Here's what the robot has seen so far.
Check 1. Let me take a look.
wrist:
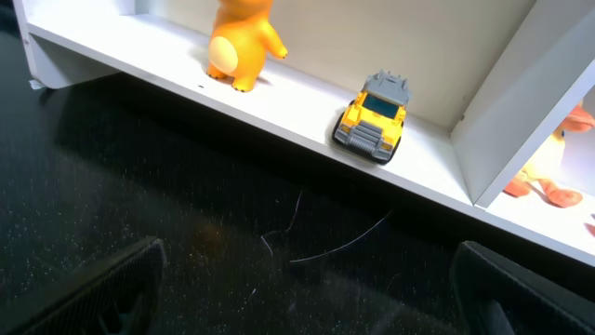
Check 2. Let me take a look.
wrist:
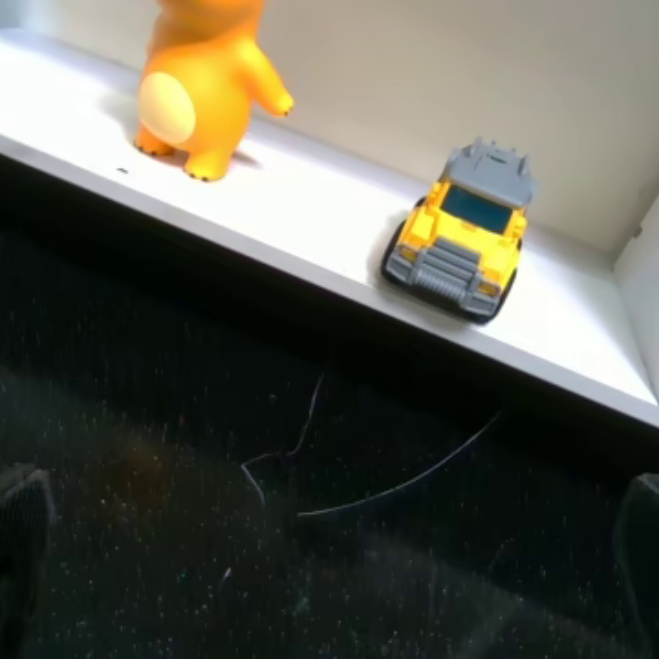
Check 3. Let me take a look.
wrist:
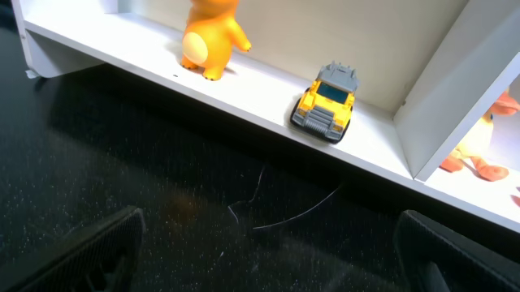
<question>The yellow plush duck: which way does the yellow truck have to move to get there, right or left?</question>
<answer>right</answer>
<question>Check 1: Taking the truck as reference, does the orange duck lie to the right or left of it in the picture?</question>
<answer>left</answer>
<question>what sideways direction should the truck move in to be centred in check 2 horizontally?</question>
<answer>left</answer>
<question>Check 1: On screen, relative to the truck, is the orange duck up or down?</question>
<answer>up</answer>
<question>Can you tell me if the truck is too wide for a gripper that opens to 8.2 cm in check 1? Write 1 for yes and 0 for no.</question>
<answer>0</answer>
